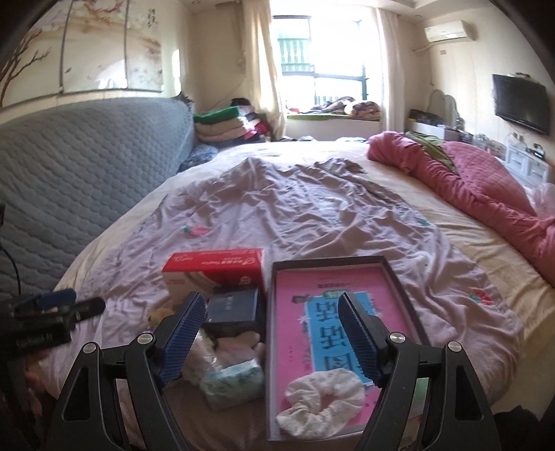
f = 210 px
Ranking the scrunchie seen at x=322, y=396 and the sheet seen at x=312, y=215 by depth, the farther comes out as the sheet.
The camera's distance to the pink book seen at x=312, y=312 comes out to 326 millimetres.
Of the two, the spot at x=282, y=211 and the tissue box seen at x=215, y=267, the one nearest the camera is the tissue box seen at x=215, y=267.
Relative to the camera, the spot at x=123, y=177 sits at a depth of 783 millimetres.
